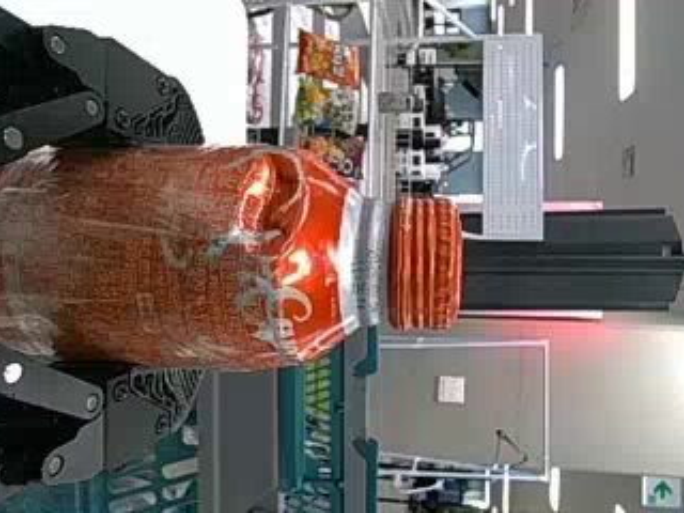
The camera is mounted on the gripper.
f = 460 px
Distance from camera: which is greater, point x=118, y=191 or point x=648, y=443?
point x=648, y=443
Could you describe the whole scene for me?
A black gripper is holding a red-orange bottle with a ribbed cap, and the view is turned on its side. Behind it are teal baskets, shelves with colourful snack bags and a white perforated panel. The room looks like a brightly lit indoor space with long ceiling lights.
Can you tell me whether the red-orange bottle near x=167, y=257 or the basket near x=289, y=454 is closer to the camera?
the red-orange bottle
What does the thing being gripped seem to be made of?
Clear plastic with a printed wrap
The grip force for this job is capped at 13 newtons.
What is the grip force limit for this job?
The grip force limit is 13 newtons.
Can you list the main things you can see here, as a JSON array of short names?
["red-orange bottle", "black gripper fingers", "teal basket", "shelves with snack bags", "white perforated panel", "ceiling lights", "green and white arrow sign"]
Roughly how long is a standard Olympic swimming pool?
An Olympic swimming pool is 50 metres long.
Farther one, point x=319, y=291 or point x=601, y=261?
point x=601, y=261
